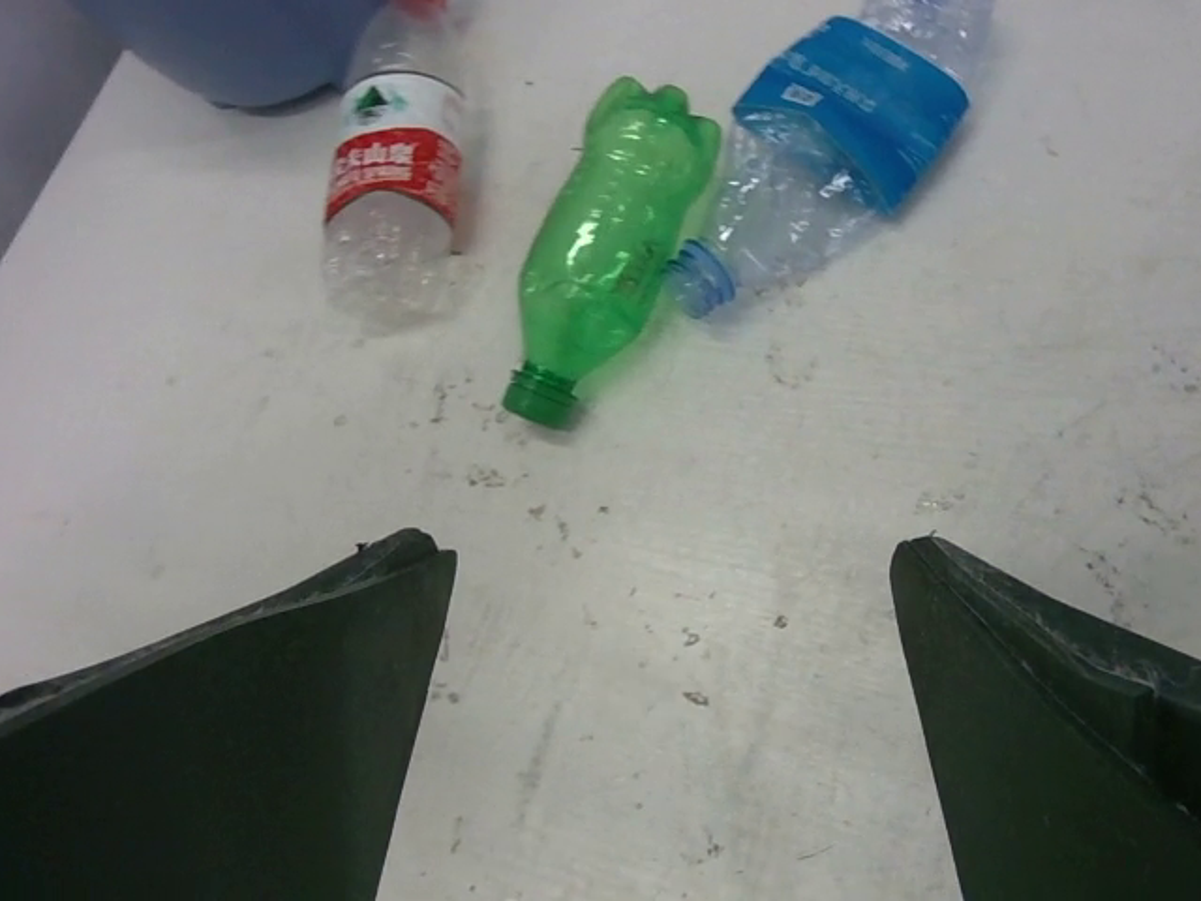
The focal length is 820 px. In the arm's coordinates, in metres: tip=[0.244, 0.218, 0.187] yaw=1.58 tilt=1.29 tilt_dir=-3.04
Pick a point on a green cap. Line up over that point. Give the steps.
Green cap: pixel (539, 398)
Where the gripper would land: (825, 676)
Offset right in the image: about -0.114 m
Offset up in the image: about 0.121 m
Image right, in the arm's axes = (cos(yaw), sin(yaw)) = (cos(1.58), sin(1.58)) = (-0.009, 1.000)
Image up, in the arm's axes = (-sin(yaw), cos(yaw)) = (-1.000, -0.009)
Move = offset right * image right + offset up * image up = -0.114 * (-0.009, 1.000) + 0.121 * (-1.000, -0.009) = (-0.120, -0.115) m
Target = tip + move = (0.244, 0.218) + (-0.120, -0.115) = (0.124, 0.103) m
Distance to move = sqrt((-0.120)^2 + (-0.115)^2) = 0.166 m
Lined up to begin with (within 0.02 m)? 0.166 >= 0.02, so no
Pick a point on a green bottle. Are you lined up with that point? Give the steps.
Green bottle: pixel (605, 244)
Where the gripper would land: (825, 676)
Offset right in the image: about -0.073 m
Offset up in the image: about 0.178 m
Image right, in the arm's axes = (cos(yaw), sin(yaw)) = (cos(1.58), sin(1.58)) = (-0.009, 1.000)
Image up, in the arm's axes = (-sin(yaw), cos(yaw)) = (-1.000, -0.009)
Move = offset right * image right + offset up * image up = -0.073 * (-0.009, 1.000) + 0.178 * (-1.000, -0.009) = (-0.177, -0.075) m
Target = tip + move = (0.244, 0.218) + (-0.177, -0.075) = (0.067, 0.143) m
Distance to move = sqrt((-0.177)^2 + (-0.075)^2) = 0.192 m
Lined up (within 0.02 m)? 0.192 >= 0.02, so no
